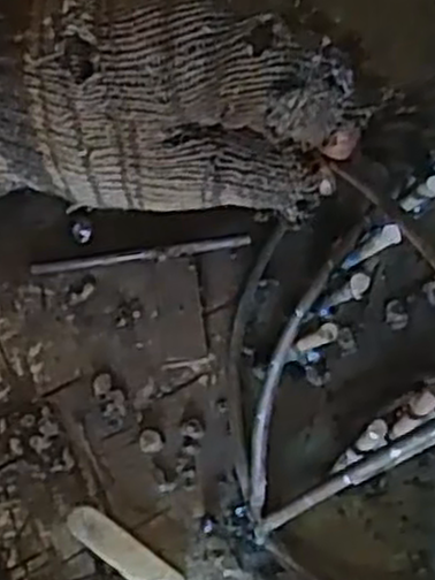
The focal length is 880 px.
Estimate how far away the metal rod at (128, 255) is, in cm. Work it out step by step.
Endpoints: (30, 272), (252, 240)
Real size ≈ 8.8 cm
Size in pixels = sqrt((252 - 30)^2 + (272 - 240)^2) = 224 px
Distance from the camera = focal length * real size / size in pixels = 880 * 8.8 / 224 = 34.6 cm
